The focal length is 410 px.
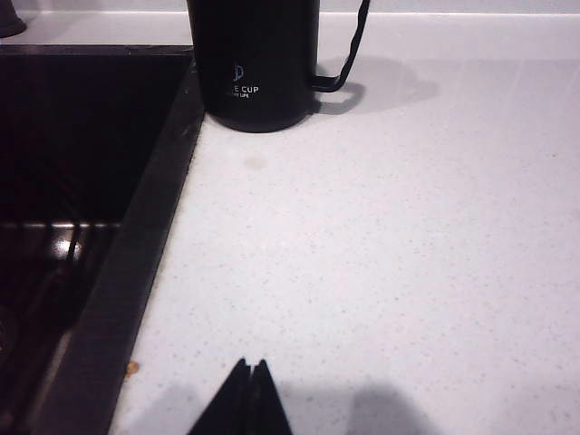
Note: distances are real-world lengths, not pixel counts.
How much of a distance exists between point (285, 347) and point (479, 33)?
0.423 metres

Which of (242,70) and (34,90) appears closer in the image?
(242,70)

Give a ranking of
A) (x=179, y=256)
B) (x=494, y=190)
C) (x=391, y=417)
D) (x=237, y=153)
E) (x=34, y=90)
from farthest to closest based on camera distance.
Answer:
(x=34, y=90) > (x=237, y=153) > (x=494, y=190) > (x=179, y=256) > (x=391, y=417)

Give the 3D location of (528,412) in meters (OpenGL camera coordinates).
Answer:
(0.082, -0.069, -0.145)

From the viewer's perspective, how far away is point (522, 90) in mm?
340

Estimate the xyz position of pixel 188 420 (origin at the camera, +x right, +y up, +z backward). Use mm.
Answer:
(-36, -70, -142)

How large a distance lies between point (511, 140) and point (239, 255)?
204 mm

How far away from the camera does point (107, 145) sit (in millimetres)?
428

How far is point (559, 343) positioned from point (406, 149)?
0.479 ft

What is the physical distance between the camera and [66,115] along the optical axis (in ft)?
1.335

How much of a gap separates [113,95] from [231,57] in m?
0.206

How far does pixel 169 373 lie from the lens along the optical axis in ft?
0.507

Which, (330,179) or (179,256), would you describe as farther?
(330,179)

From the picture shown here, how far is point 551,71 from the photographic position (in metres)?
0.369

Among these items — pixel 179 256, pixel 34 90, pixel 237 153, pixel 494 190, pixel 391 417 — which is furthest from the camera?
pixel 34 90

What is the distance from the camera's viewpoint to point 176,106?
303 millimetres

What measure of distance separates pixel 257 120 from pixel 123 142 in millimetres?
215

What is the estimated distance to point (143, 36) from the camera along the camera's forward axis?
42.2 cm

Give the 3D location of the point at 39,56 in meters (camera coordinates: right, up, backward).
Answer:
(-0.229, 0.143, -0.370)

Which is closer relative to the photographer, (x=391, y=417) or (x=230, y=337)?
(x=391, y=417)

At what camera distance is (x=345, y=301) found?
0.180 meters

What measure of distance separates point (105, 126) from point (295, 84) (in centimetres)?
24.1

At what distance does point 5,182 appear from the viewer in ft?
1.396
